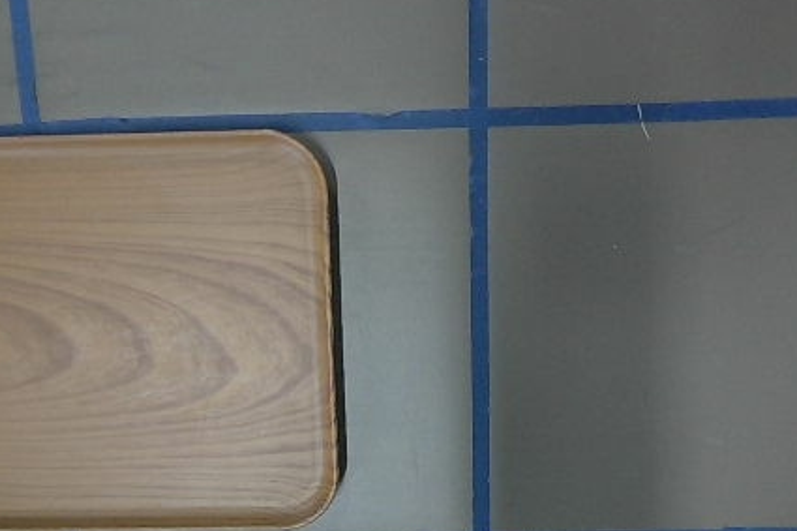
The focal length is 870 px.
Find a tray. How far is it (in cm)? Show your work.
Location: (66, 331)
Edges: (67, 138), (72, 528)
Size in the image = sqrt((72 - 67)**2 + (528 - 138)**2) = 390 px
True size ~ 22.5 cm
Distance from the camera = focal length * true size / size in the image = 870 * 22.5 / 390 = 50.2 cm
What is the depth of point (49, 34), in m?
0.465
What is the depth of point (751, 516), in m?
0.500
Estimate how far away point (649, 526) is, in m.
0.503
